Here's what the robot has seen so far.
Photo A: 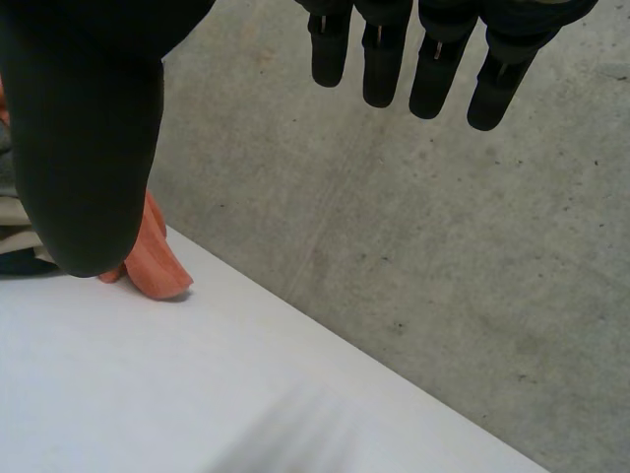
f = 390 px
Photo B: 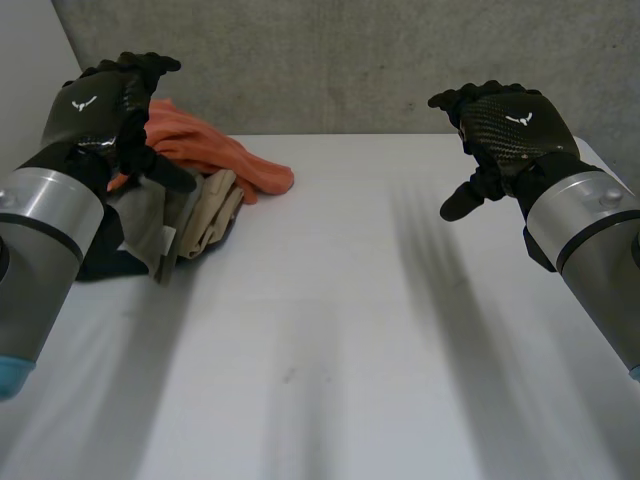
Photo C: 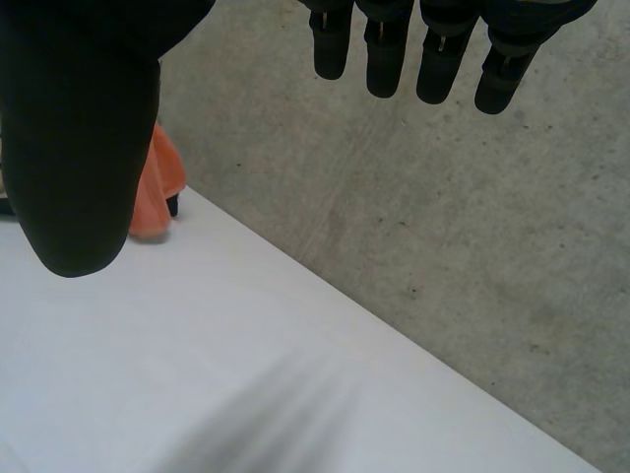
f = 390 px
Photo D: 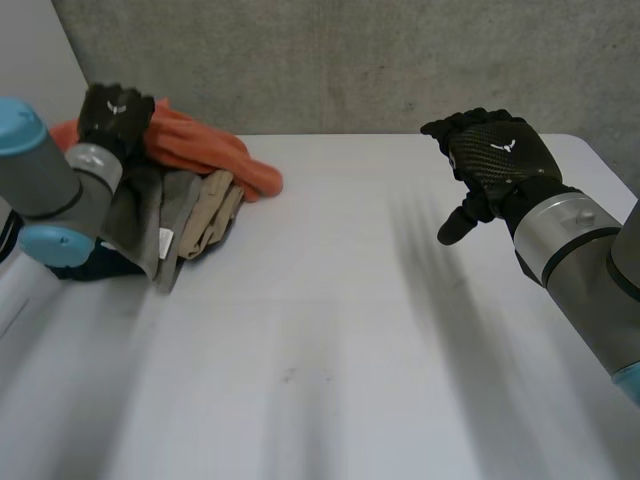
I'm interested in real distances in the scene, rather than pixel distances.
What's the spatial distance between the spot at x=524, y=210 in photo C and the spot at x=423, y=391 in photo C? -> roughly 31.3 centimeters
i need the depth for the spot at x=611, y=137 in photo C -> roughly 54.1 centimeters
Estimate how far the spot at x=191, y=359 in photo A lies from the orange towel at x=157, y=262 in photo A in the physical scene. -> roughly 15.1 centimeters
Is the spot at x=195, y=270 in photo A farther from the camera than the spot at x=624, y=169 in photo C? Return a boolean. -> true
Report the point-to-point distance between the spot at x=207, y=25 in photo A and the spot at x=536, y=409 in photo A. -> roughly 93.0 centimeters
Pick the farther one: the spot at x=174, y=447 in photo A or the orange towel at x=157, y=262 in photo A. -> the orange towel at x=157, y=262 in photo A
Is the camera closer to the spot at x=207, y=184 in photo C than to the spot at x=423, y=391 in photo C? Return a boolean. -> false
